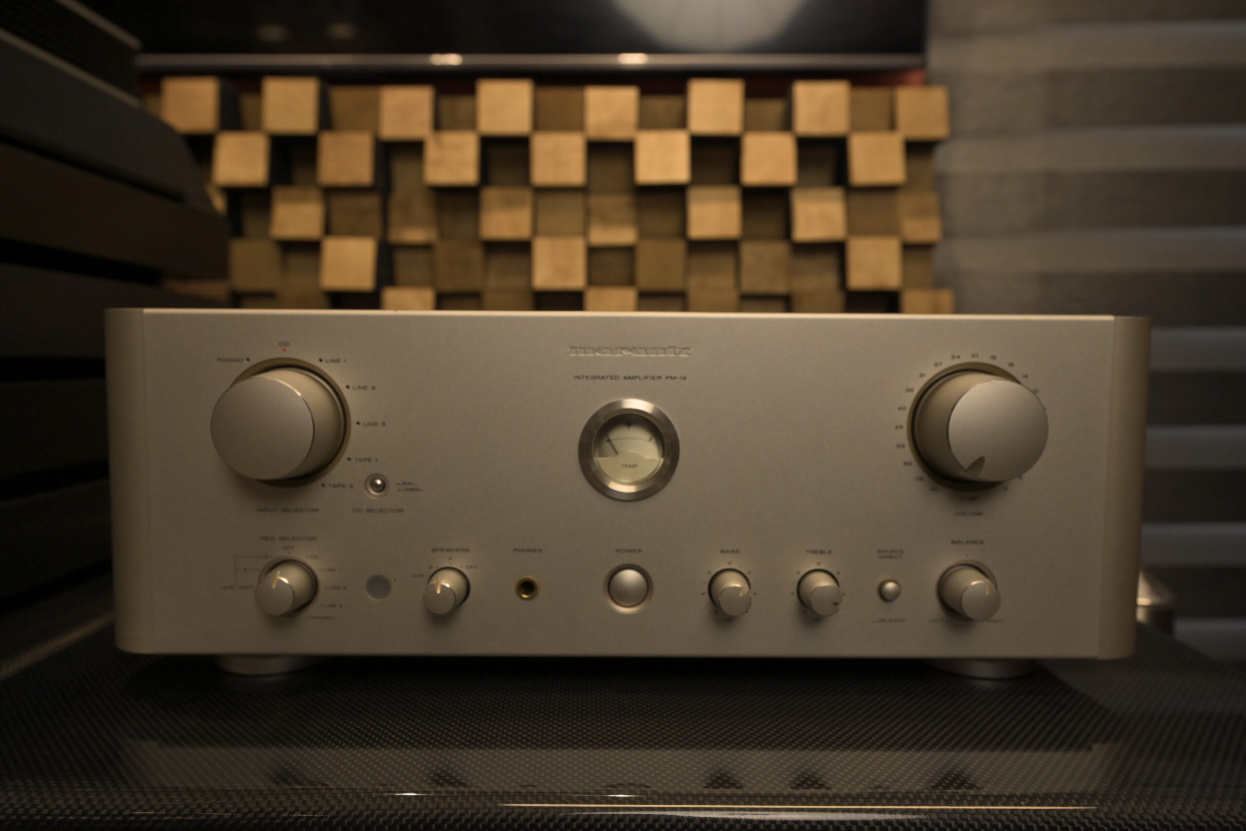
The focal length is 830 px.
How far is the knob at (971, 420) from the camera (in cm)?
33.8
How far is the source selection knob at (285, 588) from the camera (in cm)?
34.4
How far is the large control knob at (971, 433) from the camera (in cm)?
33.8
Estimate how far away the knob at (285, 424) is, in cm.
33.6
